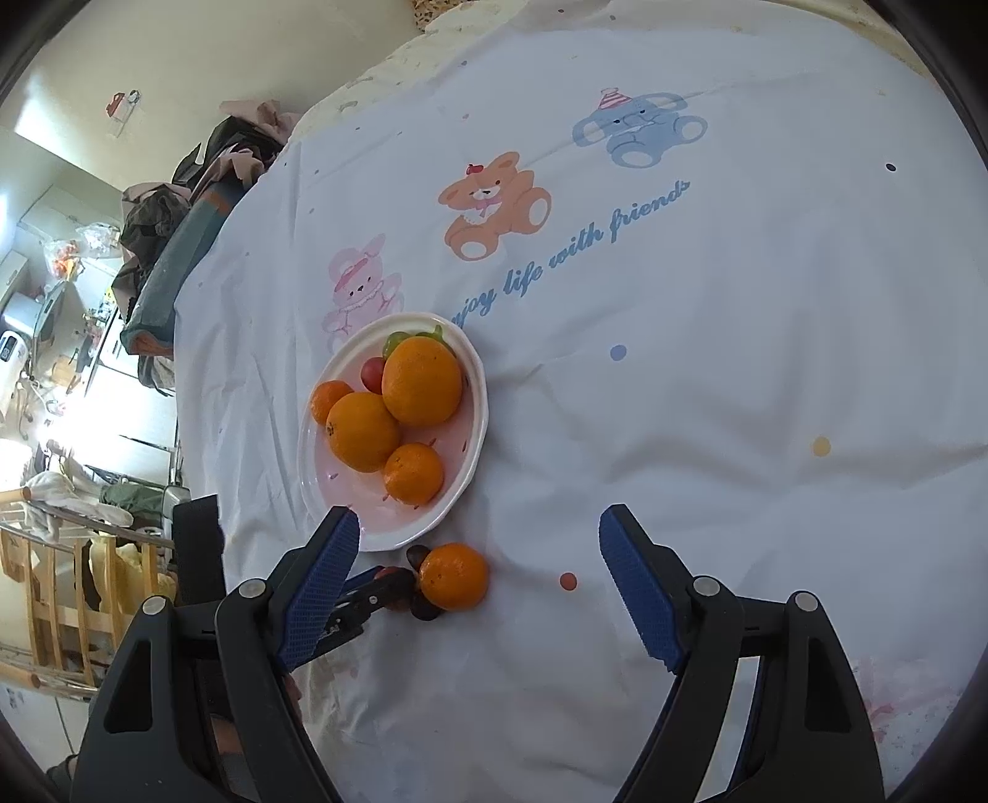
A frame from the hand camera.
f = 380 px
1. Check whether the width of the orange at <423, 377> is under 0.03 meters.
No
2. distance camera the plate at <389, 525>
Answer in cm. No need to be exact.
27 centimeters
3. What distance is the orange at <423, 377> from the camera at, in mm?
250 millimeters
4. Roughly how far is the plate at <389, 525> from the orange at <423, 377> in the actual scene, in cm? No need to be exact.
12 centimeters
